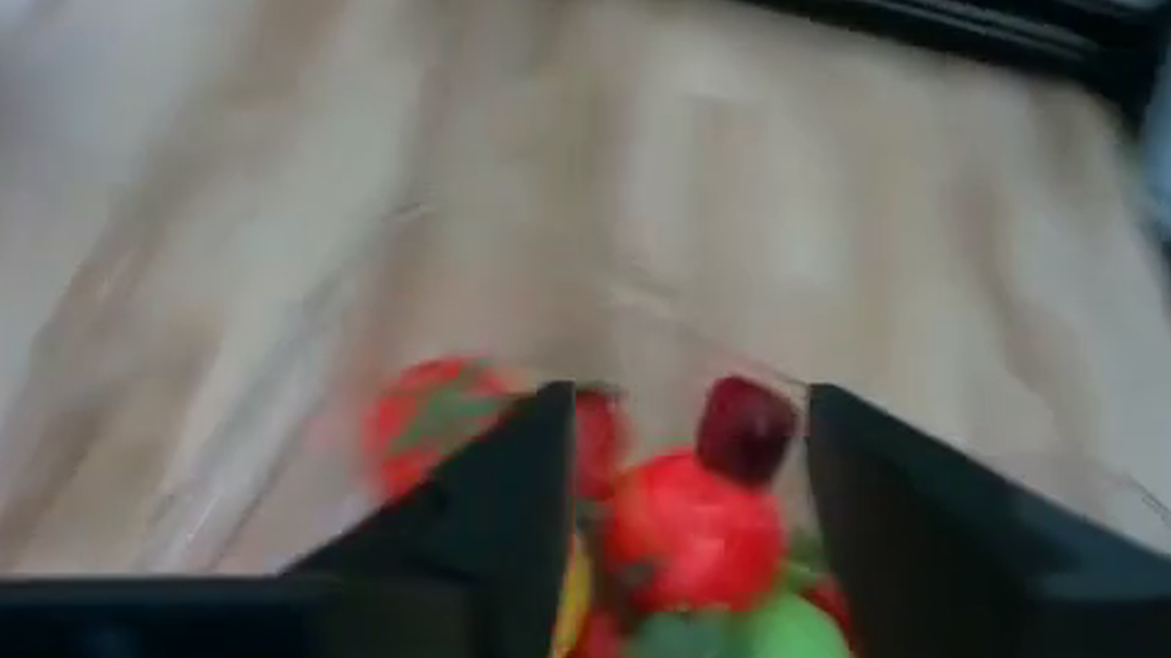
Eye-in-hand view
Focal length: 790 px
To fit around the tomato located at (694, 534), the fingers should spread 0.060 m.
